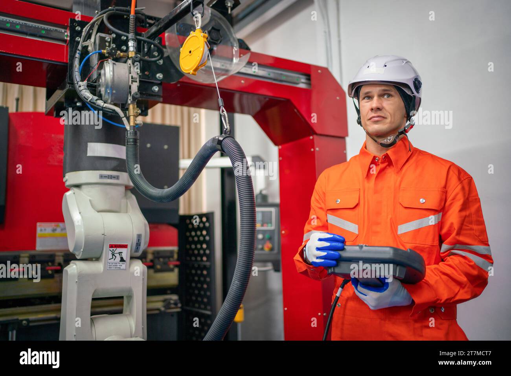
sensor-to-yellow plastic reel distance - 2.21 meters
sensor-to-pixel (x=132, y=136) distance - 2.29 meters
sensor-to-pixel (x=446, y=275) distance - 2.17 meters
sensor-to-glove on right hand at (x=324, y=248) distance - 2.08 meters
